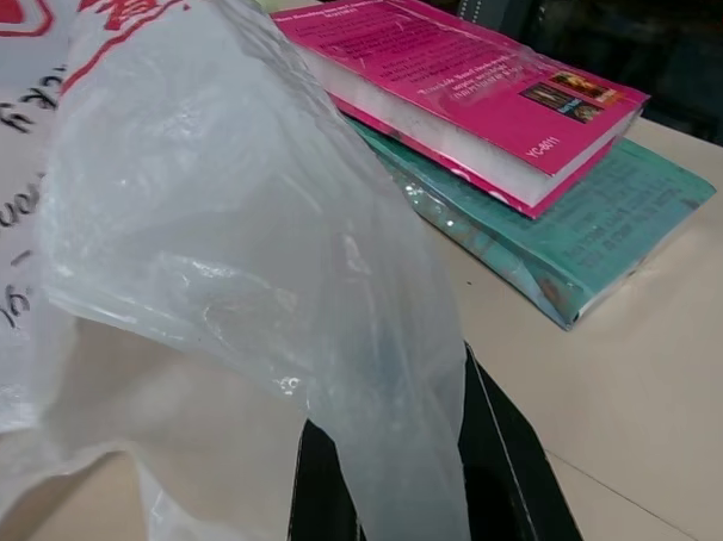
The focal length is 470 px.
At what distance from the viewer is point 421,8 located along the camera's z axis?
15.88 inches

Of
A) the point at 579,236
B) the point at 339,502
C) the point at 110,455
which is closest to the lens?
the point at 339,502

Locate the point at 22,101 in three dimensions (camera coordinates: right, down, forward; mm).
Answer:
(-104, -52, 139)

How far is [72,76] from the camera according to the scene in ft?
0.380

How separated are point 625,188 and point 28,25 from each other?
0.318 meters

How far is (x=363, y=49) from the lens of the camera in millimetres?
324

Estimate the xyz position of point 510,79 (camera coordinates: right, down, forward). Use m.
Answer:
(0.101, -0.130, 0.319)

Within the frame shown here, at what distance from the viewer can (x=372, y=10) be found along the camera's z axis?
38.4 cm

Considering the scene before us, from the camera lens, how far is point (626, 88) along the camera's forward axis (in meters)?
0.335

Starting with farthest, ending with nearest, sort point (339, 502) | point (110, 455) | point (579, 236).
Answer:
point (579, 236) > point (110, 455) > point (339, 502)

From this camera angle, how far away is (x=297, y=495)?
6.1 cm

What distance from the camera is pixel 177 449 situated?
0.518 ft

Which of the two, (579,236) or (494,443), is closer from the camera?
(494,443)

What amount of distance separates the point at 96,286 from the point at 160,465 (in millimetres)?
95

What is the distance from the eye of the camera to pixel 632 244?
26.4cm

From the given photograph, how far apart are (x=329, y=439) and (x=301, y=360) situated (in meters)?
0.011

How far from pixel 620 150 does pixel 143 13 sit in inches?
12.73

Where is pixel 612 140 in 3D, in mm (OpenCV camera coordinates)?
(166, -86, 312)

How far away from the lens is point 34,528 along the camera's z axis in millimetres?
155

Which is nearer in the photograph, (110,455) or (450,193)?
(110,455)

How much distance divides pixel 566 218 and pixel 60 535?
10.94 inches

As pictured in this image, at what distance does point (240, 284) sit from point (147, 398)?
11.7 cm

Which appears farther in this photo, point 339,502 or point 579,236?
point 579,236
